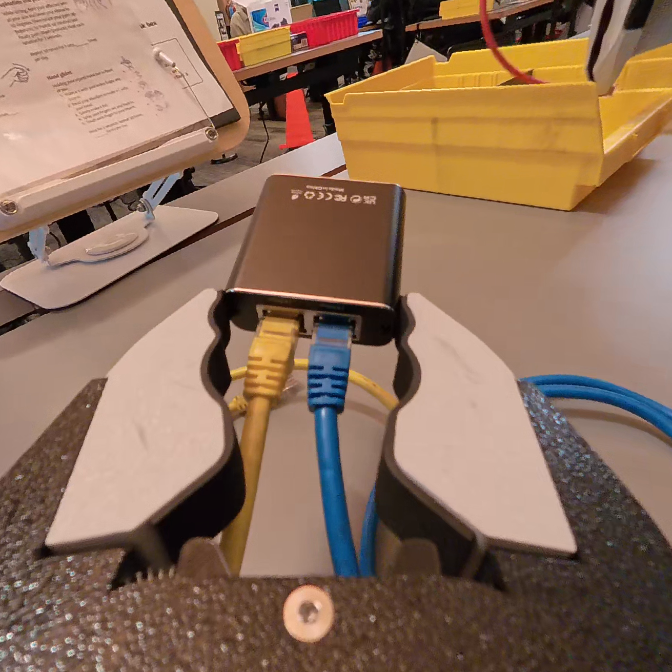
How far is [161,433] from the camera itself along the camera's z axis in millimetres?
75

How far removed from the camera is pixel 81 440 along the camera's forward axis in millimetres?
73

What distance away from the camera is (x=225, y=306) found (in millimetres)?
120

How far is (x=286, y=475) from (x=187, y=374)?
13.2 cm

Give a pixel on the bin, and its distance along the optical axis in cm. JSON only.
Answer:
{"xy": [486, 137], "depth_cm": 37.7}

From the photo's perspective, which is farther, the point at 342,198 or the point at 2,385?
the point at 2,385

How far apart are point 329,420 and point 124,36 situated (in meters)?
0.444

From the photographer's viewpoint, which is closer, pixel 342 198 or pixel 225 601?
pixel 225 601

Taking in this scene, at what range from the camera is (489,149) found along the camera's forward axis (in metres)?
0.384

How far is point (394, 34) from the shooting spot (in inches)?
135.81

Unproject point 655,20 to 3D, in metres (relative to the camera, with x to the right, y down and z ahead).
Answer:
(0.241, -0.241, 0.328)

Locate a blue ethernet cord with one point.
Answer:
[328,366]

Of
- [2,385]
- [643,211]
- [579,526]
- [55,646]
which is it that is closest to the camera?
[55,646]

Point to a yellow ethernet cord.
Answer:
(270,363)

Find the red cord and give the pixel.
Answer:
[485,8]

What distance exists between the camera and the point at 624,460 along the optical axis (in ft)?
0.623

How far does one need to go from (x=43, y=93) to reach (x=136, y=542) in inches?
16.24

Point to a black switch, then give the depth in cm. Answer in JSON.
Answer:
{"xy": [321, 243], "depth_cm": 13.1}

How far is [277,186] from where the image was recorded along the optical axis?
0.482 ft

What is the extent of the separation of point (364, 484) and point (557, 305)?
0.179 metres

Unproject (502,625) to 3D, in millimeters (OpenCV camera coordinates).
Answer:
(19, 34, 50)

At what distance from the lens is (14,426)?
262 millimetres
